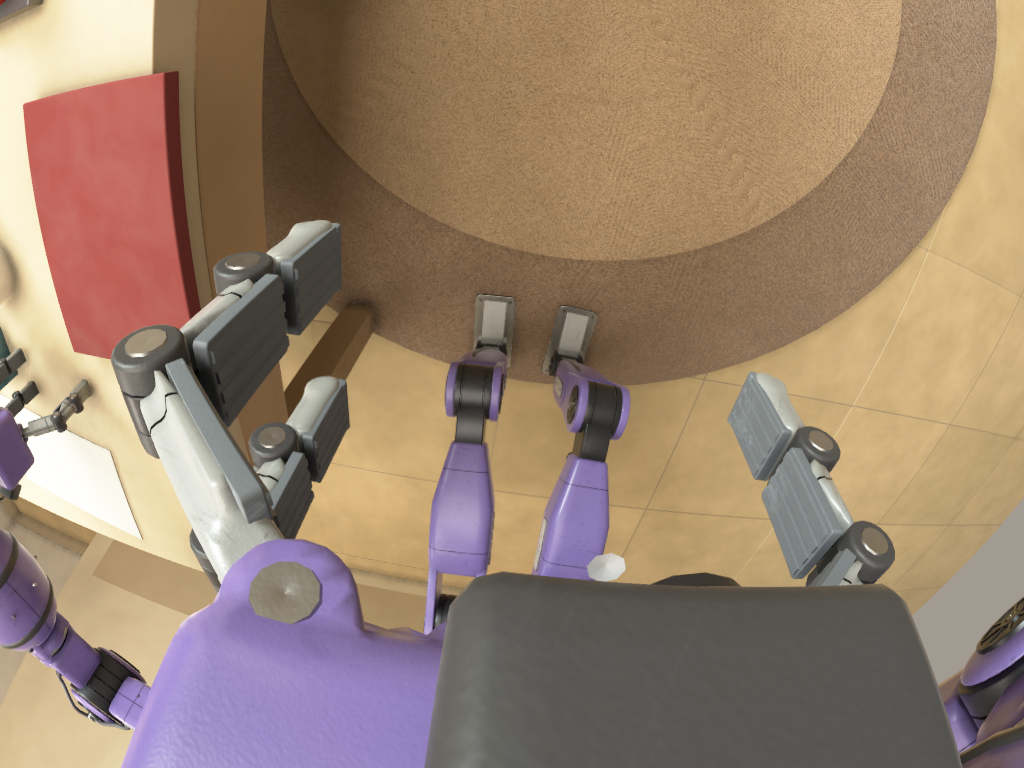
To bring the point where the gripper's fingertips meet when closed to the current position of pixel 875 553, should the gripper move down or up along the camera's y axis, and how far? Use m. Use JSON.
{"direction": "down", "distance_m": 0.045}

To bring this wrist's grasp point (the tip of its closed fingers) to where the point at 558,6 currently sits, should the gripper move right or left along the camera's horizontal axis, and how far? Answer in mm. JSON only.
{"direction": "right", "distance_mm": 82}

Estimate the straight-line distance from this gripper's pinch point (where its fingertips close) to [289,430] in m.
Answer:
0.080

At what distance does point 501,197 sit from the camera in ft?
3.491

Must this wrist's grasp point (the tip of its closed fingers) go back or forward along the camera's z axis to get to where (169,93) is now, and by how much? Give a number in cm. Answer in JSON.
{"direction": "forward", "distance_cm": 12.1}

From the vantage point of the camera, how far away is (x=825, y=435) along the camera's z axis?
0.407 feet

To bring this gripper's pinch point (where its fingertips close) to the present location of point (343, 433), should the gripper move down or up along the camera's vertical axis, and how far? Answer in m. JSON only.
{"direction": "down", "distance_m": 0.023}

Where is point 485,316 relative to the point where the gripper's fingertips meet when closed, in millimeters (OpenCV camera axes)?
(-76, -160, 1075)

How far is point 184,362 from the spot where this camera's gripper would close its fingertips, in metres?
0.105

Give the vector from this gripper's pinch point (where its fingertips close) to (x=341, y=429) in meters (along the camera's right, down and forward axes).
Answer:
(-0.069, 0.021, 0.010)

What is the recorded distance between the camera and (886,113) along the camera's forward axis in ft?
2.754

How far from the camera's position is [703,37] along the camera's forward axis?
81.6 centimetres

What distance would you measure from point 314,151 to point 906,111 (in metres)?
1.427

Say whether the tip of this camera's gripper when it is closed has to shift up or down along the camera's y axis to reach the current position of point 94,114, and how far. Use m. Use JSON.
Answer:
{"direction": "up", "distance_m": 0.217}

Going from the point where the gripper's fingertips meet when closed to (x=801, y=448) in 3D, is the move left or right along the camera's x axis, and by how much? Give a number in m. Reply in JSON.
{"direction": "right", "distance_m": 0.068}

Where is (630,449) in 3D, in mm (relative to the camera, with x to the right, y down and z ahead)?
(361, 200, 1498)

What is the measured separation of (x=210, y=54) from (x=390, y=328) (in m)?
0.962

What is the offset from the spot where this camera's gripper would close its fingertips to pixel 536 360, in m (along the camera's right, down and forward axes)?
(0.053, -0.055, 1.160)

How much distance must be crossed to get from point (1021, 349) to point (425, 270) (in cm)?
206.6

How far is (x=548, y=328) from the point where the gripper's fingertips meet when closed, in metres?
1.114
